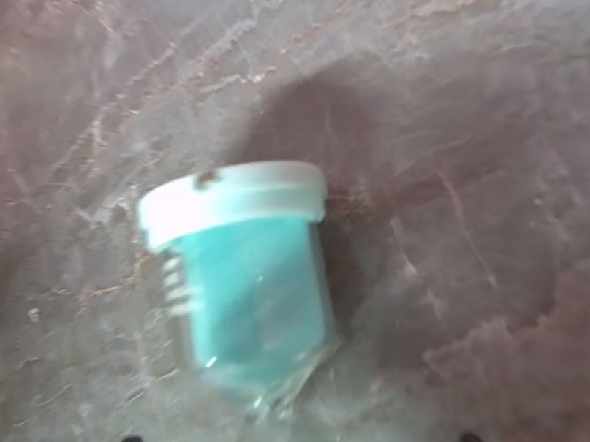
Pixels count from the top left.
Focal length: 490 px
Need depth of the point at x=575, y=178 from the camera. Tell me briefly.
The estimated depth of the point at x=575, y=178 from the camera is 3.9 in.
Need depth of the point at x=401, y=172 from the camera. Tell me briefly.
The estimated depth of the point at x=401, y=172 from the camera is 4.7 in.
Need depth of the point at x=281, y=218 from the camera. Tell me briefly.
The estimated depth of the point at x=281, y=218 from the camera is 4.2 in.
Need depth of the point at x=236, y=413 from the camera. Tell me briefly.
The estimated depth of the point at x=236, y=413 from the camera is 5.7 in.
